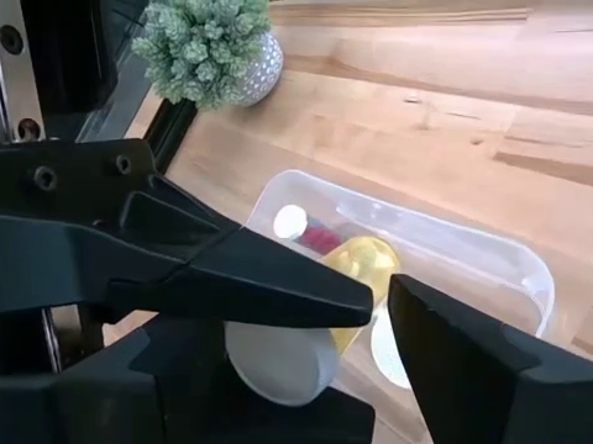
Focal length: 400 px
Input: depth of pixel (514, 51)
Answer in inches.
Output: Around 11.9 in.
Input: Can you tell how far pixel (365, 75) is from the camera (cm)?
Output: It's 38.5 cm away.
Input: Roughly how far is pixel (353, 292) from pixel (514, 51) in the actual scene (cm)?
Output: Estimated: 29.9 cm.
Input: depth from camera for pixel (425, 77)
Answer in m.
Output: It's roughly 0.343 m from the lens.
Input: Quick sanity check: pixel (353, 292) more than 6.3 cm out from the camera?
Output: Yes
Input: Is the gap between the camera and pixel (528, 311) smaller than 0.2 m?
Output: No
